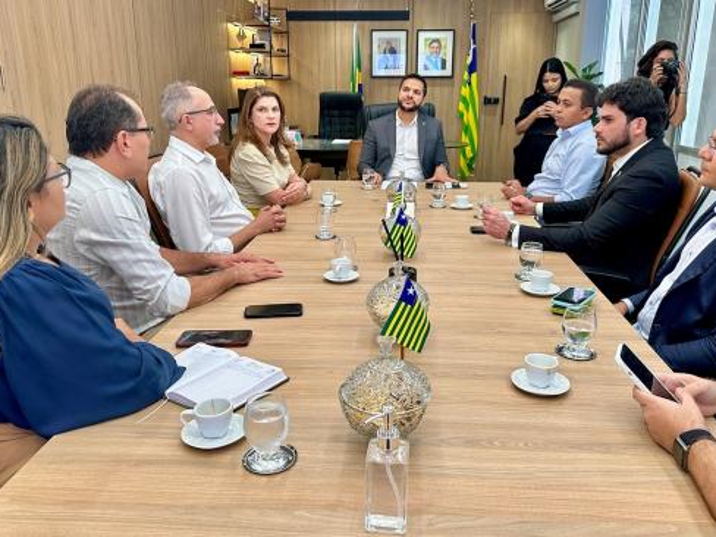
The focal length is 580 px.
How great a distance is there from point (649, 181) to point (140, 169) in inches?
80.4

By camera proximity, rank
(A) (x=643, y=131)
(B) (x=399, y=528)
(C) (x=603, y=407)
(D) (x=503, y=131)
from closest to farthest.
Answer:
(B) (x=399, y=528)
(C) (x=603, y=407)
(A) (x=643, y=131)
(D) (x=503, y=131)

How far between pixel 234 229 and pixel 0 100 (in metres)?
1.49

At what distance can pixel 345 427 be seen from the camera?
43.8 inches

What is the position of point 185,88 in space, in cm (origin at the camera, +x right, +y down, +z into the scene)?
(-81, -84, 274)

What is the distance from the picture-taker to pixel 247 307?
1743 millimetres

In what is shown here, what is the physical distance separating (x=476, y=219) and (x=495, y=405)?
1845 mm

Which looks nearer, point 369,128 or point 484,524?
point 484,524

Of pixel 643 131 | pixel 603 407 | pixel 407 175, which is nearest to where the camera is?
pixel 603 407

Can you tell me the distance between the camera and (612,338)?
59.3 inches

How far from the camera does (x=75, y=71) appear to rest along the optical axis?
394cm

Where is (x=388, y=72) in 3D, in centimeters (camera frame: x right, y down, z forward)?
(45, -289, 850)

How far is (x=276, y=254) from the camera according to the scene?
2.34m

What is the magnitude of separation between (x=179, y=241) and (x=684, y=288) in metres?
2.01

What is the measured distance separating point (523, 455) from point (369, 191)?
291cm

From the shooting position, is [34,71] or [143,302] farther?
[34,71]

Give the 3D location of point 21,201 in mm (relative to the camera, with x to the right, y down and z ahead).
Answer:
(-672, -133, 1174)

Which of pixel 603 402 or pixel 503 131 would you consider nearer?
pixel 603 402

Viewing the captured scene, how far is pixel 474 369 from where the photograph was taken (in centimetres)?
135

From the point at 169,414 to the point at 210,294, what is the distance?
2.31ft

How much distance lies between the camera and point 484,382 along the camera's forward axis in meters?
1.28

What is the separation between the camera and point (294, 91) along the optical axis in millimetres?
8679

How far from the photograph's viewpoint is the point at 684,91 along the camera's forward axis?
3.84m
